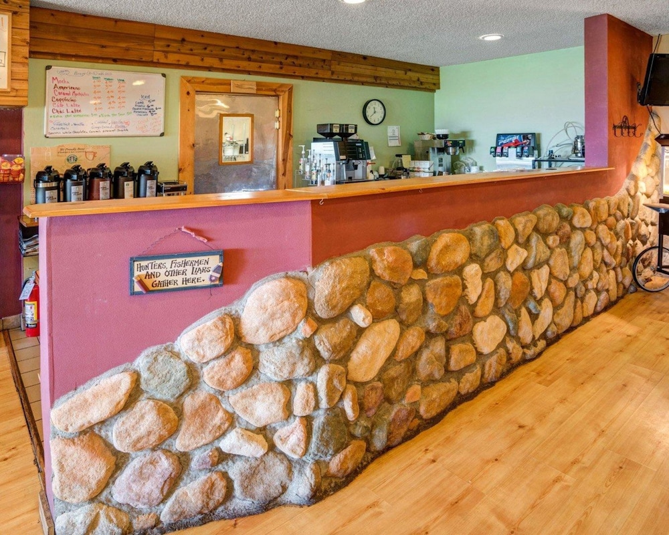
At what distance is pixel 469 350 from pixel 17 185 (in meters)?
3.33

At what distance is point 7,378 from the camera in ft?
9.59

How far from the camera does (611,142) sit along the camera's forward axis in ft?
12.6

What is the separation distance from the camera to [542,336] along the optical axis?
319 centimetres

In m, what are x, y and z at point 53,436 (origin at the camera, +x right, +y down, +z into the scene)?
(-0.86, 0.52, 1.54)

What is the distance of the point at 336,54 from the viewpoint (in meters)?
5.01

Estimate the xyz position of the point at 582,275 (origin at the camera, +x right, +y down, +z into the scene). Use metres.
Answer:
(1.75, 0.05, 3.54)

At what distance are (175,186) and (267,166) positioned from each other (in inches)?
45.9

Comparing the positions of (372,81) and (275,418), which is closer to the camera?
(275,418)

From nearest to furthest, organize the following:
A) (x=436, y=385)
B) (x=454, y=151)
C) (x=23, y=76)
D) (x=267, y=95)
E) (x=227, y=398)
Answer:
(x=227, y=398), (x=436, y=385), (x=23, y=76), (x=267, y=95), (x=454, y=151)

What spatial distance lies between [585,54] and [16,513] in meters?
4.42

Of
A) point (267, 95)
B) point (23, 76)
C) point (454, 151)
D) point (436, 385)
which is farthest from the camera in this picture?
point (454, 151)

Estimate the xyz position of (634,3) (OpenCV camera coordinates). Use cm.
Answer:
(200, -176, 334)

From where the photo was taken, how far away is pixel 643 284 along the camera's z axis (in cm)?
439

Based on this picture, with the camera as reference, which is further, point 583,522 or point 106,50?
point 106,50

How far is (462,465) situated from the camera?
209 cm

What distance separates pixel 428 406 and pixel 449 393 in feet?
0.56

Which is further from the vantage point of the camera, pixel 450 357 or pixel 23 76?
pixel 23 76

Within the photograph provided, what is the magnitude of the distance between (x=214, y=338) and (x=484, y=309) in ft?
4.92

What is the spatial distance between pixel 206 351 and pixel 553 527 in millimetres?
1338

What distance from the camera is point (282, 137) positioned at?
479 cm

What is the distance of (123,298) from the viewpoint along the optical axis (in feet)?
5.22

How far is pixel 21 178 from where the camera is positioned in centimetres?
349
